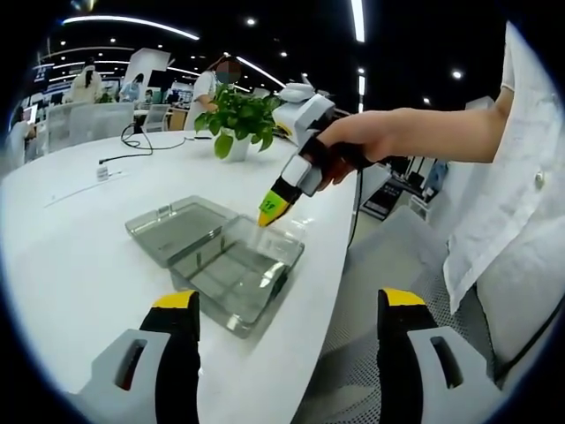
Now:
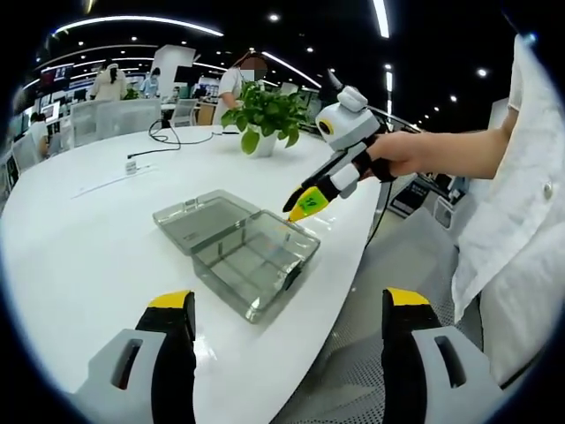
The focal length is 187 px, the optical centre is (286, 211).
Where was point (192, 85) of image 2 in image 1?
[165, 90]
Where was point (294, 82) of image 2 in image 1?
[266, 87]
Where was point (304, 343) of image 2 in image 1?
[299, 352]
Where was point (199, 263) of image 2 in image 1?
[178, 276]
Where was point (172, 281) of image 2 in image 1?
[152, 294]
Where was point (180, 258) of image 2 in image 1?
[157, 271]
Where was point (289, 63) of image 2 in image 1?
[261, 68]
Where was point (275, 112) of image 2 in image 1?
[249, 115]
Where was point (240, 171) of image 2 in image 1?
[214, 176]
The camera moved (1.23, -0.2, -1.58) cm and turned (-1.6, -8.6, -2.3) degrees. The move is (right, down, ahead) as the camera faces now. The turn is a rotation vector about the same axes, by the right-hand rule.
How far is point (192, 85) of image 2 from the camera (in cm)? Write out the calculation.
In image 1: (165, 90)
Lens distortion: too large to triangulate
Estimated depth: about 289.6 cm
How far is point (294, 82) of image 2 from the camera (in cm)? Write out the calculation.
In image 1: (266, 87)
Lens distortion: too large to triangulate
Estimated depth: about 469.8 cm
